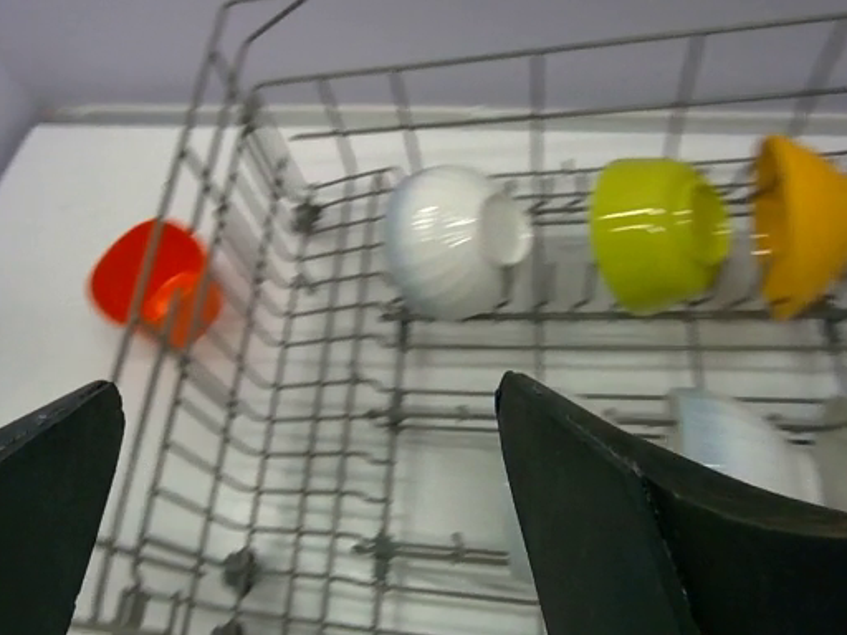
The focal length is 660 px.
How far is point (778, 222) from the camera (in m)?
0.417
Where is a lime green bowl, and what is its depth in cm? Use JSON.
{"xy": [659, 232], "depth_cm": 41.3}
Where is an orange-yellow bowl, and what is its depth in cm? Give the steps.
Pixel: (801, 227)
Endpoints: (804, 146), (804, 310)
Size in the image = 310 − 146 = 164 px
Actual size ≈ 10.1 cm
Distance = focal length × actual size ÷ size in the image = 660 × 10.1 ÷ 164 = 40.6 cm
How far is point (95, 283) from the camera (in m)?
0.620
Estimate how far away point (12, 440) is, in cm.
10.4
